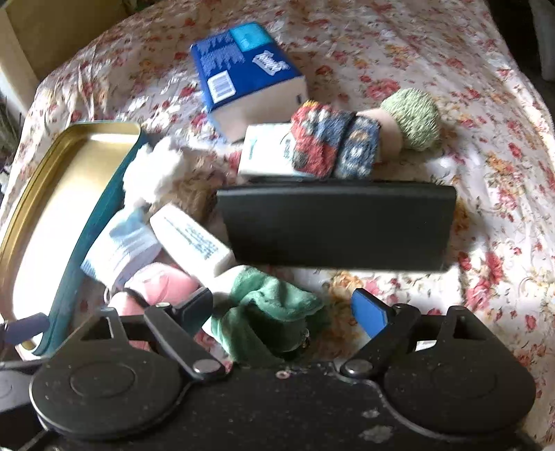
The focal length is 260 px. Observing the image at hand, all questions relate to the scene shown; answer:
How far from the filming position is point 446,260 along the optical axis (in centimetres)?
16.6

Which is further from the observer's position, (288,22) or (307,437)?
(288,22)

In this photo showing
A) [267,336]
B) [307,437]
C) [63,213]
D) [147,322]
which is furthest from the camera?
[63,213]

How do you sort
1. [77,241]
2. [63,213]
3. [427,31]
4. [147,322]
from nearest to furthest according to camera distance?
[147,322]
[77,241]
[63,213]
[427,31]

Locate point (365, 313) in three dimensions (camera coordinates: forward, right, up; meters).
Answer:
(0.110, 0.036, -0.039)

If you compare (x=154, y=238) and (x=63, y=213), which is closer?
(x=154, y=238)

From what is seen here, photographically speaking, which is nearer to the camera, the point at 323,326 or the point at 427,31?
the point at 323,326

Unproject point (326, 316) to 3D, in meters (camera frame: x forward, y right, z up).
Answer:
(0.173, 0.029, -0.061)

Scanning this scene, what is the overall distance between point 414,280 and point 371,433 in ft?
0.51

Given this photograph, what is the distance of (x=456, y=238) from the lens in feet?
0.56

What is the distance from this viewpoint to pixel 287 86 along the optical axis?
0.685 feet

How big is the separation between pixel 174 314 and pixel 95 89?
407 millimetres

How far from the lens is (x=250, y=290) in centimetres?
13.8

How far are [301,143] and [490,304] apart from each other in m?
0.18

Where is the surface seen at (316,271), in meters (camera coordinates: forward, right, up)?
(0.185, 0.023, -0.031)

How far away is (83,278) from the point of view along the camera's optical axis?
0.647 feet

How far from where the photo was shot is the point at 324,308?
0.568ft

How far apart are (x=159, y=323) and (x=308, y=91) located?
0.885 ft

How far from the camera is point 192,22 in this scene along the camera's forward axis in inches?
13.89

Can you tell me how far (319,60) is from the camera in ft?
0.95

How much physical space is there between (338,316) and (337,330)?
10mm

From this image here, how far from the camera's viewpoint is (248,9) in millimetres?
386

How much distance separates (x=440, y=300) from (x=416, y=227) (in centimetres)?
6.0
